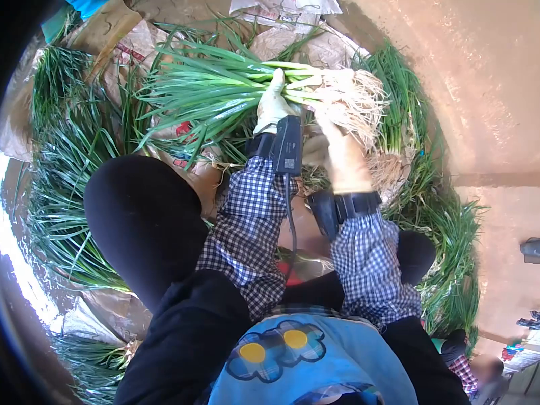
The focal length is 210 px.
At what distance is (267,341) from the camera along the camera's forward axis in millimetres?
154

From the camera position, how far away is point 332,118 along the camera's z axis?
0.858ft

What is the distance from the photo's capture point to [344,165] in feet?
0.876

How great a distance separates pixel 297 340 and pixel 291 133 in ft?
0.707

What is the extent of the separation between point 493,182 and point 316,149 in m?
1.371

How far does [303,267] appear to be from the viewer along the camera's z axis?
69.1 centimetres

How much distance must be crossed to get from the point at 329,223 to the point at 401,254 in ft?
0.854

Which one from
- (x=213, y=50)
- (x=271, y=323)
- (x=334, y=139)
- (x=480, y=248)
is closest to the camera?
(x=271, y=323)

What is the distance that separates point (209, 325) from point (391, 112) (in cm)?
85.1

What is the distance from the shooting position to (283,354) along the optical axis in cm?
14.1

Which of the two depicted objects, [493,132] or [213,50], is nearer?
[213,50]

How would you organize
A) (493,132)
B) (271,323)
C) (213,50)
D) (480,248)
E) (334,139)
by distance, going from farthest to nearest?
1. (480,248)
2. (493,132)
3. (213,50)
4. (334,139)
5. (271,323)

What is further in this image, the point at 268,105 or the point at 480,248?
the point at 480,248

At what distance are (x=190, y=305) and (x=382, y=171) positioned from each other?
2.160 ft

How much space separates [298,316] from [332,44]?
1030mm

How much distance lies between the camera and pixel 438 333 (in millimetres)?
1140

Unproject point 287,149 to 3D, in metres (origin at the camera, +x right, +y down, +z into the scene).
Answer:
(0.019, -0.060, 0.232)

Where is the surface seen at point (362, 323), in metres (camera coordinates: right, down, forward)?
(0.103, 0.143, 0.196)

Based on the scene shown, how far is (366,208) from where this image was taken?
258 millimetres

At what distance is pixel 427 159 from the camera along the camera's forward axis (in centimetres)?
88.6

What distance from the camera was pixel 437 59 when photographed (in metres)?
0.592

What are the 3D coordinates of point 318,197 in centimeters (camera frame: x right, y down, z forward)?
(6.6, -0.7, 27.7)
